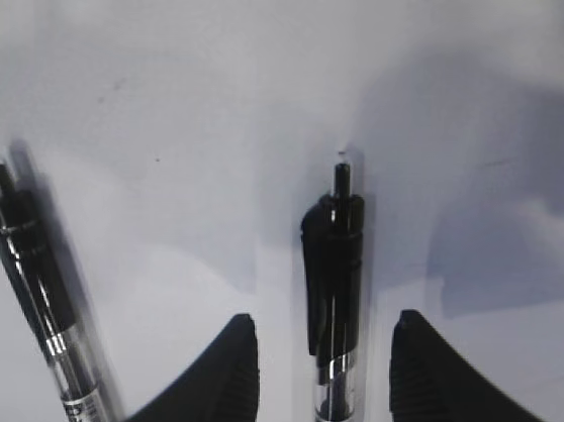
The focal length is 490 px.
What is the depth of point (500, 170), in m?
0.118
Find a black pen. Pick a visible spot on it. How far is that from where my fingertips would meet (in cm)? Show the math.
Where the fingertips would meet: pixel (320, 327), depth ≈ 12.1 cm
Black pen: pixel (335, 333), depth ≈ 13.2 cm
Forward = object depth - fingertip depth = 13.2 - 12.1 = 1.1 cm
Right of the fingertips ≈ 0.4 cm
Down from the fingertips ≈ 0.4 cm
Straight-line distance = √(forward² + right² + down²) = √(1.1² + 0.4² + 0.4²) = 1.2 cm
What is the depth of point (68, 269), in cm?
15.0
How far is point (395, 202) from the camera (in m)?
0.125
